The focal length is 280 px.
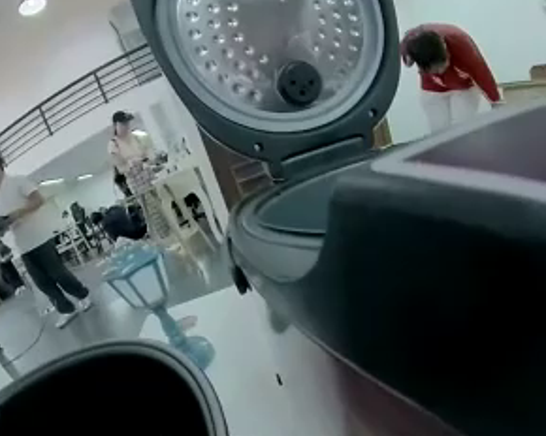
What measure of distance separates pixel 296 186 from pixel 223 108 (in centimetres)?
10.6

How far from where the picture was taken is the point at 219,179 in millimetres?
2335

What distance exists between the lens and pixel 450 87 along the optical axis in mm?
1768

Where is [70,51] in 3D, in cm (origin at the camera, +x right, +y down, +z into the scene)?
(-349.1, -334.3, 438.8)

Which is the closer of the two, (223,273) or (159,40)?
(159,40)

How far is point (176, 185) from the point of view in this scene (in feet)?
7.612

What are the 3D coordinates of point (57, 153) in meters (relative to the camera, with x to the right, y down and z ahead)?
(-3.960, -1.467, 4.607)

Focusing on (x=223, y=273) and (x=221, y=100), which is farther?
(x=223, y=273)

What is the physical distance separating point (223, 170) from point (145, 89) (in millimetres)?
3625

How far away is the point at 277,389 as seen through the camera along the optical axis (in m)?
0.261

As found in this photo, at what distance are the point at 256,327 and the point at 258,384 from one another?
111 millimetres

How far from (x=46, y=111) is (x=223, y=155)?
4632mm

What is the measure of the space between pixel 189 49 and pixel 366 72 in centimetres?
18.6

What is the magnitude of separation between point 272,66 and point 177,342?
33.8cm

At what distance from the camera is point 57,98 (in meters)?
4.490

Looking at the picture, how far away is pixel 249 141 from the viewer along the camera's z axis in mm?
291

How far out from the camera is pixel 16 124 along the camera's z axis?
4.291 metres

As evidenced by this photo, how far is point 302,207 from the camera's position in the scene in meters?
0.256

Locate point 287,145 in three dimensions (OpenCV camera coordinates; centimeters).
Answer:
(1.5, -7.5, 30.5)

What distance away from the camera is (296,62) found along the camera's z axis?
0.983 feet
